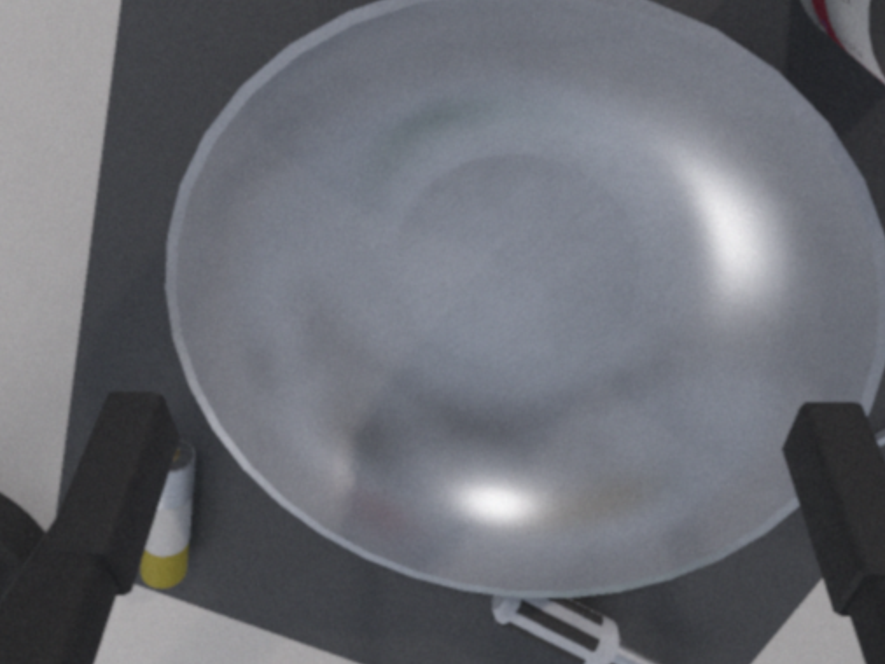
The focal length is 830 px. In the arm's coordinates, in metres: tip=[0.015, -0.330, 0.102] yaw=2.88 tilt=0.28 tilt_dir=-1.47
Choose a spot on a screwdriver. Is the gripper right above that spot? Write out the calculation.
Screwdriver: at (572, 633)
Spot straight below the gripper: (525, 117)
Error right in the image ≈ 0.024 m
Error up in the image ≈ -0.195 m
Image right, in the arm's axes = (cos(yaw), sin(yaw)) = (cos(2.88), sin(2.88)) = (-0.966, 0.259)
Image up, in the arm's axes = (-sin(yaw), cos(yaw)) = (-0.259, -0.966)
Move = error right × image right + error up × image up = 0.024 × (-0.966, 0.259) + (-0.195) × (-0.259, -0.966) = (0.027, 0.195) m
Goal = tip + move = (0.015, -0.330) + (0.027, 0.195) = (0.042, -0.135) m
Distance to move = √(0.027² + 0.195²) = 0.197 m
Lined up (within 0.02 m)? 0.197 ≥ 0.02, so no
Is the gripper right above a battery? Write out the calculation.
Battery: at (172, 525)
Spot straight below the gripper: (525, 117)
Error right in the image ≈ -0.130 m
Error up in the image ≈ -0.163 m
Image right, in the arm's axes = (cos(yaw), sin(yaw)) = (cos(2.88), sin(2.88)) = (-0.966, 0.259)
Image up, in the arm's axes = (-sin(yaw), cos(yaw)) = (-0.259, -0.966)
Move = error right × image right + error up × image up = -0.130 × (-0.966, 0.259) + (-0.163) × (-0.259, -0.966) = (0.168, 0.124) m
Goal = tip + move = (0.015, -0.330) + (0.168, 0.124) = (0.183, -0.206) m
Distance to move = √(0.168² + 0.124²) = 0.209 m
Lined up (within 0.02 m)? 0.209 ≥ 0.02, so no
